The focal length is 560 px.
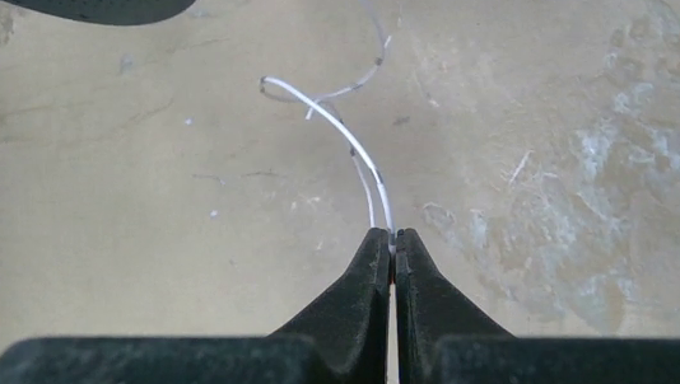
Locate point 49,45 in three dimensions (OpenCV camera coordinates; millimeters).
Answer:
(-238, -122, 478)

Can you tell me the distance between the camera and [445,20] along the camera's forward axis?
32.1cm

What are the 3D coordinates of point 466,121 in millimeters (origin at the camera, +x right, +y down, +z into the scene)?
(71, -39, 303)

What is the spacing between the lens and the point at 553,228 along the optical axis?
0.271 meters

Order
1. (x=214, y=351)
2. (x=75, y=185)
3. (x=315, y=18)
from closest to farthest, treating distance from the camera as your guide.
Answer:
(x=214, y=351) < (x=315, y=18) < (x=75, y=185)

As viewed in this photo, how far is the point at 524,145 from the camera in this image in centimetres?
28.6

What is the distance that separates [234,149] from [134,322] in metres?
0.132

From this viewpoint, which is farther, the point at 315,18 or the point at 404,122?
the point at 315,18

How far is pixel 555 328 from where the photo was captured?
0.859 feet

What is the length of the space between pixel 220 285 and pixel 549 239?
20.1 cm

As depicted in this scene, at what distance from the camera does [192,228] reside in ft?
1.225

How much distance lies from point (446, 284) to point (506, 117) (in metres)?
0.211

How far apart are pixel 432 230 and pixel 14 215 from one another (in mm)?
338

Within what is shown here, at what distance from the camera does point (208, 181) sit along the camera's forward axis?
376 millimetres

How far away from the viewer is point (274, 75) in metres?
0.369

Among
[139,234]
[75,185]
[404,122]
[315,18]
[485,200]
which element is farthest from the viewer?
[75,185]

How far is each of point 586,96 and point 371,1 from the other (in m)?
0.147

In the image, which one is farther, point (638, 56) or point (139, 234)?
point (139, 234)

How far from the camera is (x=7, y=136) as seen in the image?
0.478 meters

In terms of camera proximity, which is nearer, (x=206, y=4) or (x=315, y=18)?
(x=315, y=18)

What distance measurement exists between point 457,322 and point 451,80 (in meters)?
0.247

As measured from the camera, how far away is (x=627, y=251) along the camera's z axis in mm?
254

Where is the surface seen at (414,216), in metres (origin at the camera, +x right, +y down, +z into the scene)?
(0.042, 0.014, 0.306)
